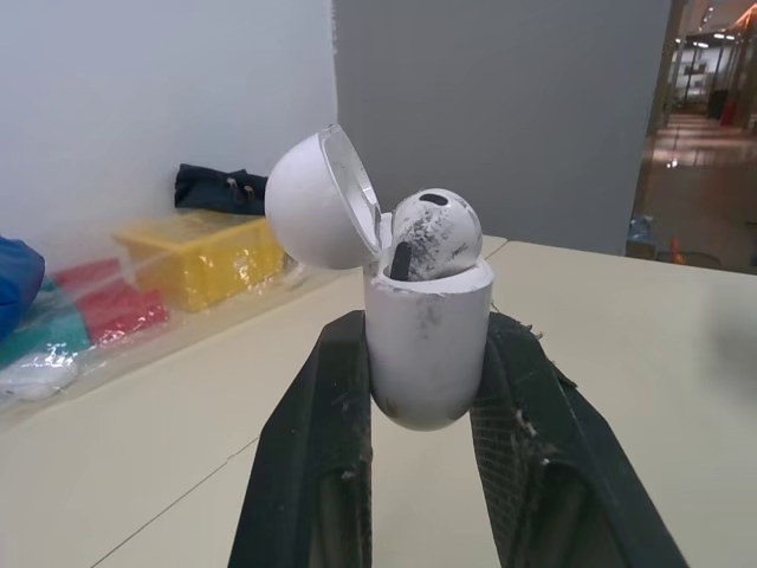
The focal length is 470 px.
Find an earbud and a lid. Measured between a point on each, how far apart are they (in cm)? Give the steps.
Earbud: at (438, 225), depth ≈ 7.0 cm
Lid: at (322, 204), depth ≈ 6.7 cm
Offset in the image plane ≈ 1.7 cm
Depth offset = 7.0 - 6.7 = 0.3 cm
Total distance = sqrt(offset in the image plane^2 + depth offset^2) = sqrt(1.7^2 + 0.3^2) = 1.7 cm
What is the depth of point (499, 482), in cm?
6.9
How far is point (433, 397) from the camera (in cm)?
7.3
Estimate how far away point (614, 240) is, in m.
0.81
